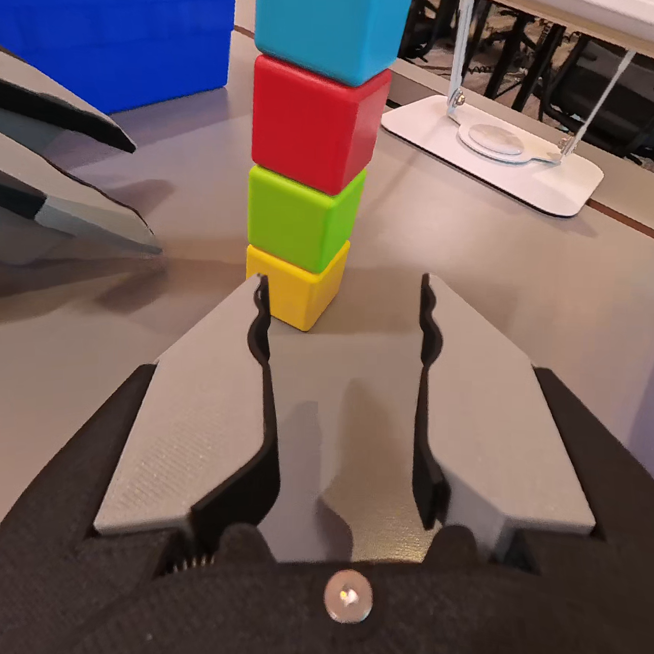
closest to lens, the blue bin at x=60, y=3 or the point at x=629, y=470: point at x=629, y=470
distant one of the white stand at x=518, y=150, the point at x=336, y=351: white stand at x=518, y=150
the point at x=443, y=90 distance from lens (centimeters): 53.9
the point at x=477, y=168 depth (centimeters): 39.3
